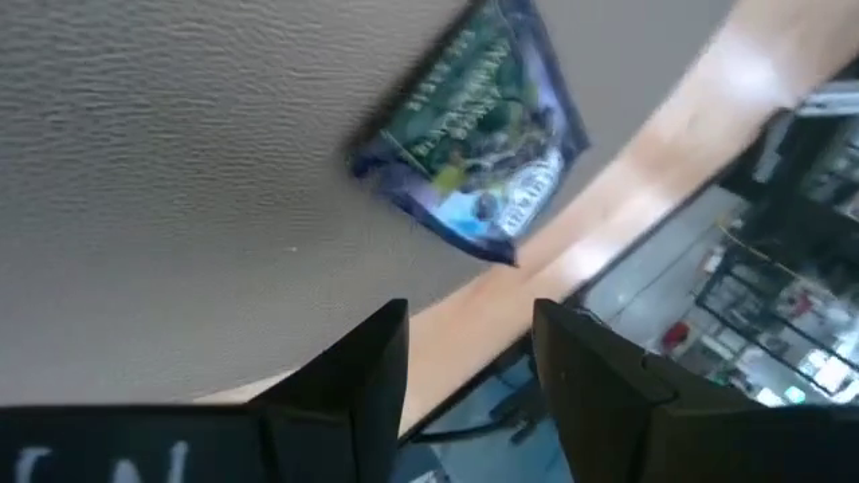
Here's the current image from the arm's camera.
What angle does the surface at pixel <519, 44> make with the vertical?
~84°.

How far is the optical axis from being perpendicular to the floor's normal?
~34°.

